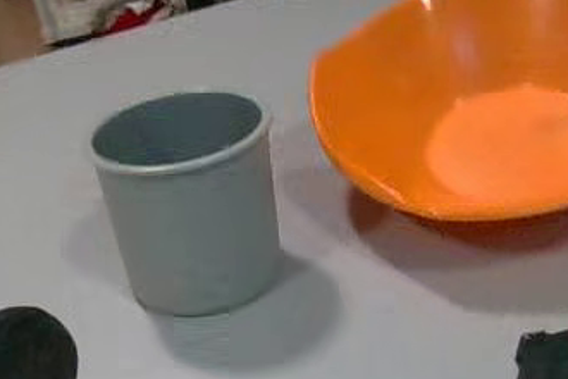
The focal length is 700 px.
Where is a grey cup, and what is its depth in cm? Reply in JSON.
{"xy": [181, 186], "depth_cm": 26.8}
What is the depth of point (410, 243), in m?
0.334
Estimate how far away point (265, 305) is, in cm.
31.2
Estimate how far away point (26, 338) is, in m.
0.090
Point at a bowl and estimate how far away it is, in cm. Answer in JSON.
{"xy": [529, 86], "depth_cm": 38.9}
